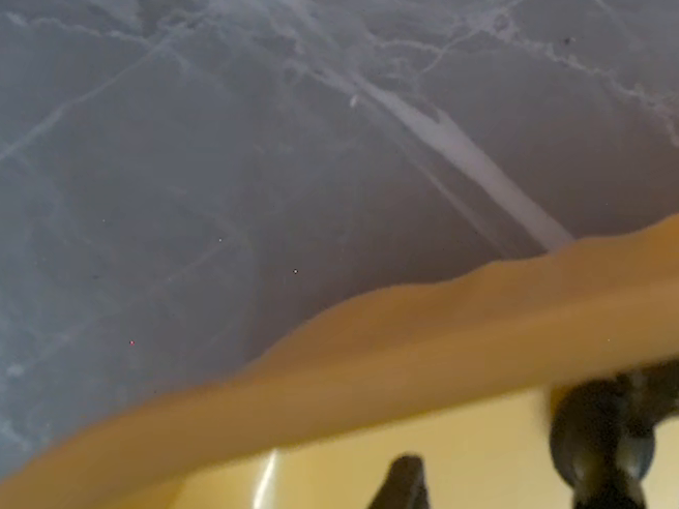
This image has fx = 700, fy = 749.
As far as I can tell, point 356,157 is thirteen centimetres from the camera.
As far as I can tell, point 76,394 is fifteen centimetres from the camera.
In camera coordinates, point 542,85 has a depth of eleven centimetres.
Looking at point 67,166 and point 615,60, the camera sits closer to point 615,60.
